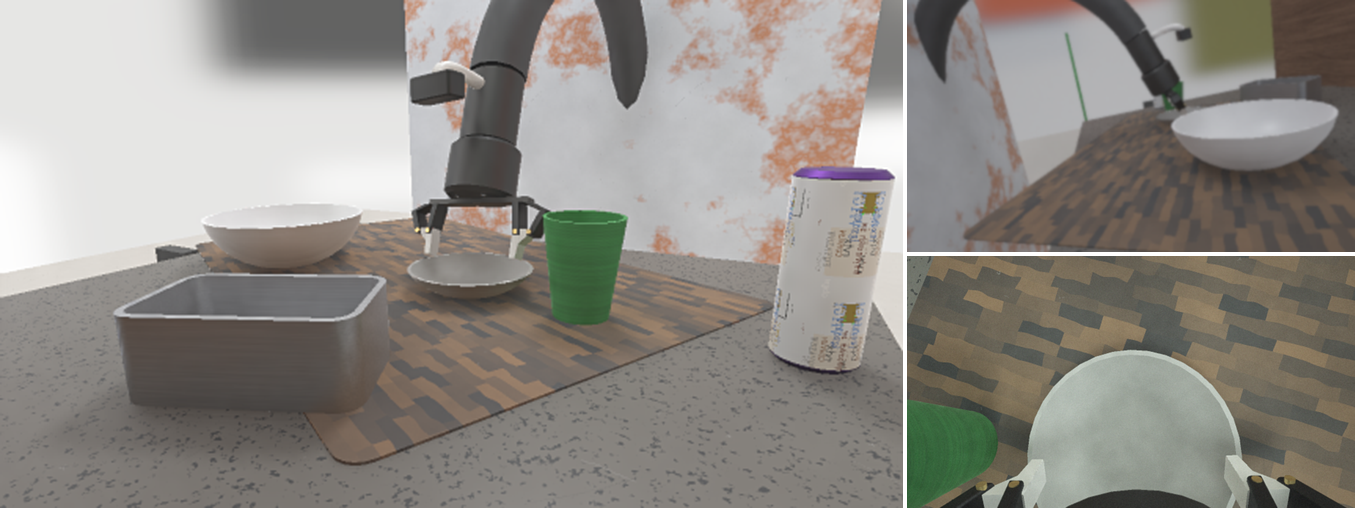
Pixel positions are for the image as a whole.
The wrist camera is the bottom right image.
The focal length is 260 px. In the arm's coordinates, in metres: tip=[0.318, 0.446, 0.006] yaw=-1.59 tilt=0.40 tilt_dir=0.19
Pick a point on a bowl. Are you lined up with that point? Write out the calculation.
Bowl: pixel (1134, 432)
Where the gripper would land: (1138, 459)
Gap right in the image ≈ -0.002 m
Gap up in the image ≈ 0.018 m
Image right, in the arm's axes = (cos(yaw), sin(yaw)) = (cos(-1.59), sin(-1.59)) = (-0.019, -1.000)
Image up, in the arm's axes = (-sin(yaw), cos(yaw)) = (1.000, -0.019)
Move = gap right * image right + gap up * image up = -0.002 * (-0.019, -1.000) + 0.018 * (1.000, -0.019) = (0.018, 0.002) m
New position = tip + move = (0.318, 0.446) + (0.018, 0.002) = (0.336, 0.448) m
Length of the move = sqrt(0.018^2 + 0.002^2) = 0.018 m
Lined up (within 0.02 m)? 0.018 < 0.02, so yes
